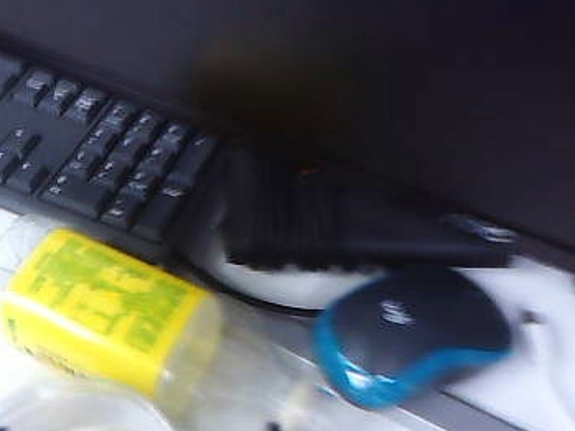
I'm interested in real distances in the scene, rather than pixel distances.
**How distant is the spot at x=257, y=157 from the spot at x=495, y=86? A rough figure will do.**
179 millimetres or so.

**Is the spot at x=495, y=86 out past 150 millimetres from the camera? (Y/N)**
Y

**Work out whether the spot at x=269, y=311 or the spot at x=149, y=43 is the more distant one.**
Farther: the spot at x=269, y=311

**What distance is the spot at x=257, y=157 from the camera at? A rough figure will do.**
Close to 412 millimetres.

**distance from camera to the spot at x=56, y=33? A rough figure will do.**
About 351 millimetres.

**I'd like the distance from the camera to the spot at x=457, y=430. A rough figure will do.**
Maybe 356 millimetres.

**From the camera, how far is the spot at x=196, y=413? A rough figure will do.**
352 millimetres.

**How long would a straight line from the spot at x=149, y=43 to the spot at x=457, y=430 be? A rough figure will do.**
Somewhere around 221 millimetres.

